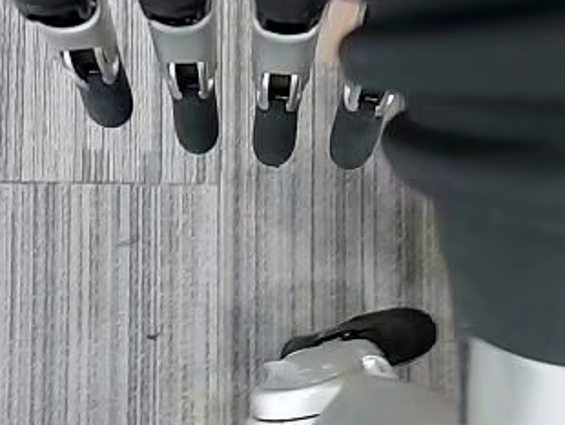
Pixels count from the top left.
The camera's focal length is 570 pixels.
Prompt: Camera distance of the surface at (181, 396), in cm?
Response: 64.6

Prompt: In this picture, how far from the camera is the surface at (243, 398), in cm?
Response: 65.1

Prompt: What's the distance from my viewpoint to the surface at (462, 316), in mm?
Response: 80

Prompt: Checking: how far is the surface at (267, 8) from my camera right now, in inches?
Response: 4.7

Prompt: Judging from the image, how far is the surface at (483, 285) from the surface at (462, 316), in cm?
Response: 0.9

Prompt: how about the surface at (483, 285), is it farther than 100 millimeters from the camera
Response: No.

